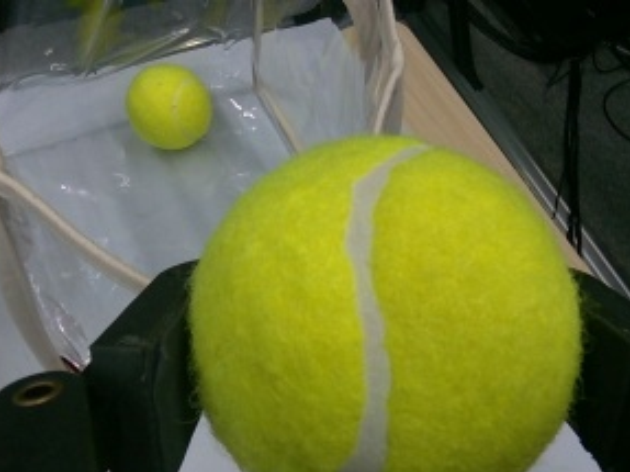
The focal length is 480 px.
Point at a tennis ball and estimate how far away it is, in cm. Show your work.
Position in the image: (167, 102)
Edges: (126, 106), (211, 106)
Size in pixels = 211 − 126 = 85 px
True size ≈ 6.5 cm
Distance from the camera = focal length × true size ÷ size in pixels = 480 × 6.5 ÷ 85 = 36.7 cm
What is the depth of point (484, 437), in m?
0.061
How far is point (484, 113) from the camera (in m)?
1.414
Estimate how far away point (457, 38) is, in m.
1.417
